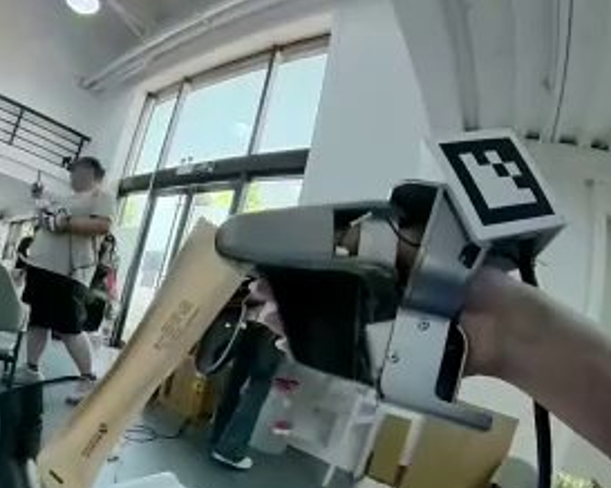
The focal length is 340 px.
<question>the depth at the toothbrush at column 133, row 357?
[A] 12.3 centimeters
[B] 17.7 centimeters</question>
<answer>[B] 17.7 centimeters</answer>
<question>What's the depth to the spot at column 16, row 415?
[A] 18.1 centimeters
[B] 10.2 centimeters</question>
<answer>[A] 18.1 centimeters</answer>
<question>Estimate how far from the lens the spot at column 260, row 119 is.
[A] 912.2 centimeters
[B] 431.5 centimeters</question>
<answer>[B] 431.5 centimeters</answer>
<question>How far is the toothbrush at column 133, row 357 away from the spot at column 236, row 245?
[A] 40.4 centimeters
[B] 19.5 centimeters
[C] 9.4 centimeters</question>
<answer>[C] 9.4 centimeters</answer>
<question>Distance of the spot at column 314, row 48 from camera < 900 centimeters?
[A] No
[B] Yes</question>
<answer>[B] Yes</answer>
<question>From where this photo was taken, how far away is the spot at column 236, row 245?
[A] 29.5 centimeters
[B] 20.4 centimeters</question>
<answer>[B] 20.4 centimeters</answer>
